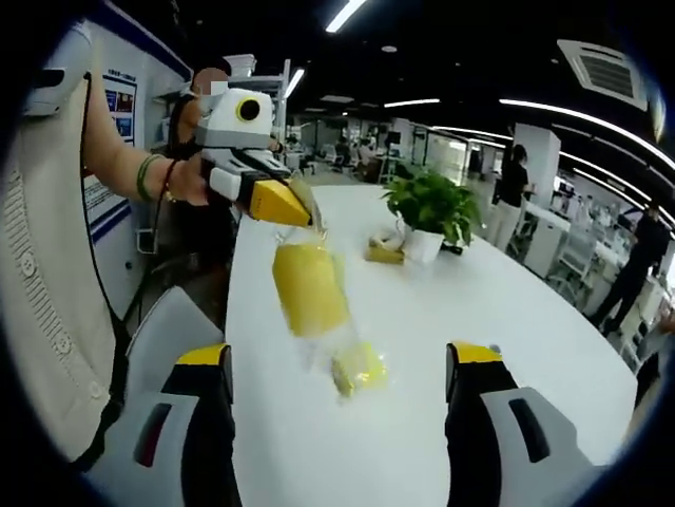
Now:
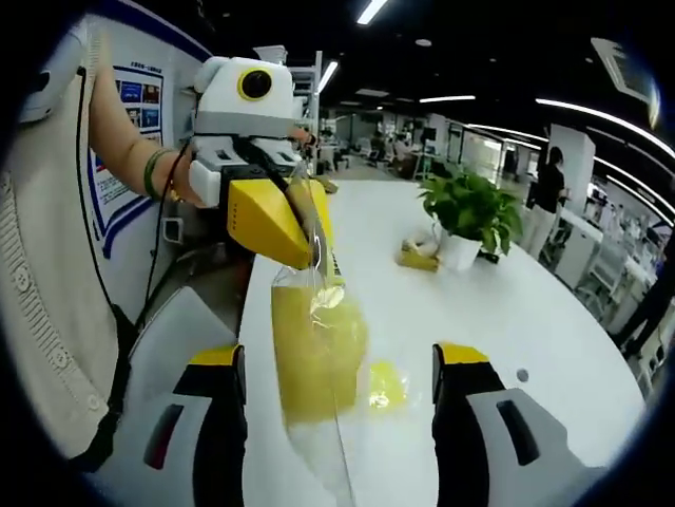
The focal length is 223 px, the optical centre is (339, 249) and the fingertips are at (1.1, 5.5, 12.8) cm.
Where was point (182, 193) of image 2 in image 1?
[178, 194]
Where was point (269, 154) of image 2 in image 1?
[263, 162]
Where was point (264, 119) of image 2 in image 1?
[253, 136]
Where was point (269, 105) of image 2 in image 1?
[258, 125]
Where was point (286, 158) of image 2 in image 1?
[274, 165]
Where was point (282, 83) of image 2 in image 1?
[266, 108]
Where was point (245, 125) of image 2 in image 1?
[240, 140]
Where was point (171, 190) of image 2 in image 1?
[166, 192]
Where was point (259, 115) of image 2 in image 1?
[250, 133]
